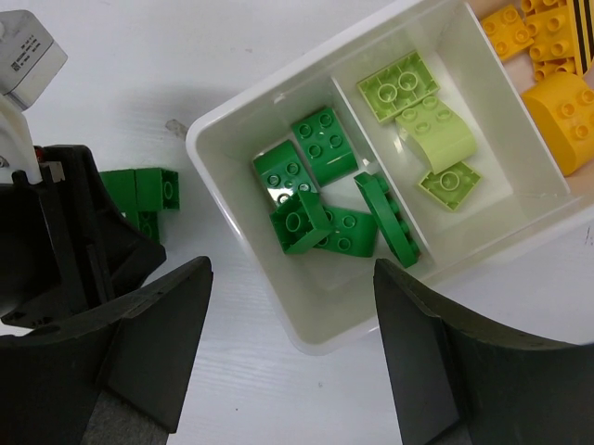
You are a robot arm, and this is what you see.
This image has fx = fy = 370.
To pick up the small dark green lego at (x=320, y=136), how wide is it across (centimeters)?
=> Around 3.1 centimeters.
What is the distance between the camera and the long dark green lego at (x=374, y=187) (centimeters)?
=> Around 22.0 centimeters.
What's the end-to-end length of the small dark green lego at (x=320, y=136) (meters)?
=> Around 0.047 meters.
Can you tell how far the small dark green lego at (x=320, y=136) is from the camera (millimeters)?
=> Around 255 millimeters.
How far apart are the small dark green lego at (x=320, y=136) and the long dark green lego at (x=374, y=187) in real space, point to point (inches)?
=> Around 2.4 inches.
